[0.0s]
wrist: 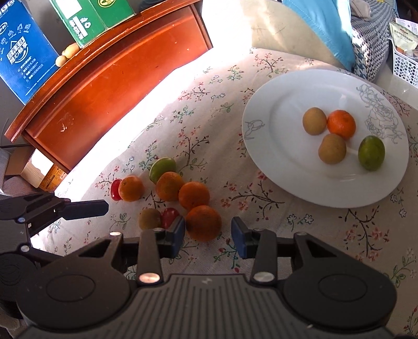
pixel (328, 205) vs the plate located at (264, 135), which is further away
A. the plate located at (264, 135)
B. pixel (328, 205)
A
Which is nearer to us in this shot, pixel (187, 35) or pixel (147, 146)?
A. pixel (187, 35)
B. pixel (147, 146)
B
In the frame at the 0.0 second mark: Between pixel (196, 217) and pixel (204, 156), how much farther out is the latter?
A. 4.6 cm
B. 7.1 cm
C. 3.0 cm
B
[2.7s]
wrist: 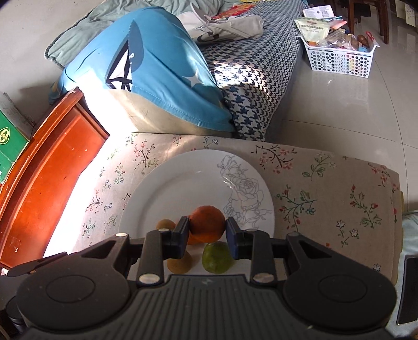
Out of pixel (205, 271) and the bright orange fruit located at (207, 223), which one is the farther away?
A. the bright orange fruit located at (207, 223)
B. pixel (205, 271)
B
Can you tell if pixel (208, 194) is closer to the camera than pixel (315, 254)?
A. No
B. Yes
A
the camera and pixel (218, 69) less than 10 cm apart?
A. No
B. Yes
A
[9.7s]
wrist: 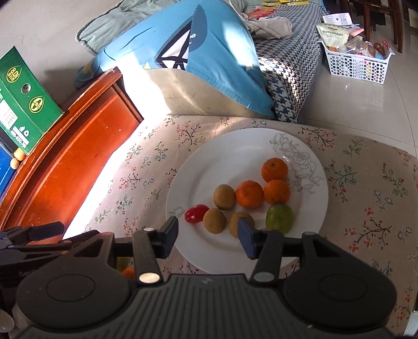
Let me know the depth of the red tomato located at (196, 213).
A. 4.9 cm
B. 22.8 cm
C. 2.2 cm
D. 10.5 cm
B
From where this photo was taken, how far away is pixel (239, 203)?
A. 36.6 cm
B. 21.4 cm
B
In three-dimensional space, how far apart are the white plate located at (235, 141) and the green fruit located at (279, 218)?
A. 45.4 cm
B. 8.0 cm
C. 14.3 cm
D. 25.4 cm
C
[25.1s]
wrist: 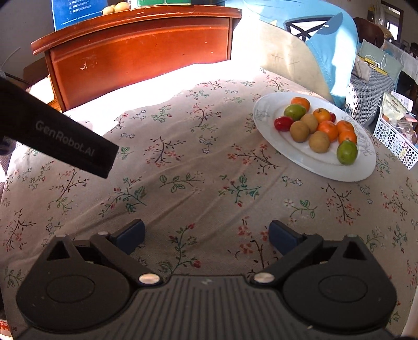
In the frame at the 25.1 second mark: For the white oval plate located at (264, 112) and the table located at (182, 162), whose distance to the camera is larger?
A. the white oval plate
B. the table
A
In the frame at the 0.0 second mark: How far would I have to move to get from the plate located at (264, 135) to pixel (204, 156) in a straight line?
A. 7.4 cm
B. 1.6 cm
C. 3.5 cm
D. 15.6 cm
A
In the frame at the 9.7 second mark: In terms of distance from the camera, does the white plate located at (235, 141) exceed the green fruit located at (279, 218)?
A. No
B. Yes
B
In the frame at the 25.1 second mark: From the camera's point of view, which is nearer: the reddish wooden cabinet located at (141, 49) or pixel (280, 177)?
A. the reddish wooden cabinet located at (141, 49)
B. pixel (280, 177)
B
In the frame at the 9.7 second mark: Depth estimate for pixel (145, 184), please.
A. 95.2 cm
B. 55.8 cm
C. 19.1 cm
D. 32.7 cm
D
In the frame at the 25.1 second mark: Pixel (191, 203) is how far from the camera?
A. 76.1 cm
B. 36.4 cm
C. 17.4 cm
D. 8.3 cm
C
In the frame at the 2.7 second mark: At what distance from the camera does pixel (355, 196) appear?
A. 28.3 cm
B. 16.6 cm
B
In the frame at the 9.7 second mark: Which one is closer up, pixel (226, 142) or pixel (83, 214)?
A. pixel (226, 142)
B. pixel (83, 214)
A
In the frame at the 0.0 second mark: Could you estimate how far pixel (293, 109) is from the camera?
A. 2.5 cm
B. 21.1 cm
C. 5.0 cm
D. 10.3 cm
B
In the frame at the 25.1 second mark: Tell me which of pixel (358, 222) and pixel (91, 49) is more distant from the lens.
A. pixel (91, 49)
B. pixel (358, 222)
A
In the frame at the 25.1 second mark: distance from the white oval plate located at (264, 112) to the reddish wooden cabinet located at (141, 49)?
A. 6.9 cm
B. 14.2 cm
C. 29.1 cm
C
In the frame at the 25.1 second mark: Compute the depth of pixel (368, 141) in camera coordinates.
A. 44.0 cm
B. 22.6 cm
B
